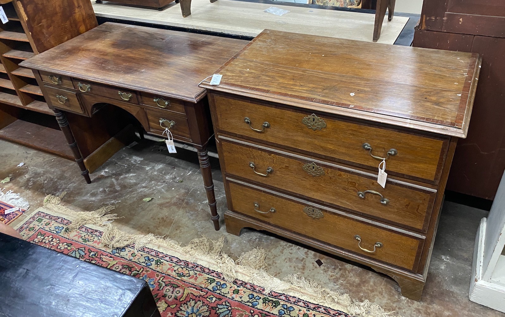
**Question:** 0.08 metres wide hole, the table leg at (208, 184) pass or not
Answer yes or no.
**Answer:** yes

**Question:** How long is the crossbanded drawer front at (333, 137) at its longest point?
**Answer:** 0.82 metres

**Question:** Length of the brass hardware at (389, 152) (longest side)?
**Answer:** 0.11 metres

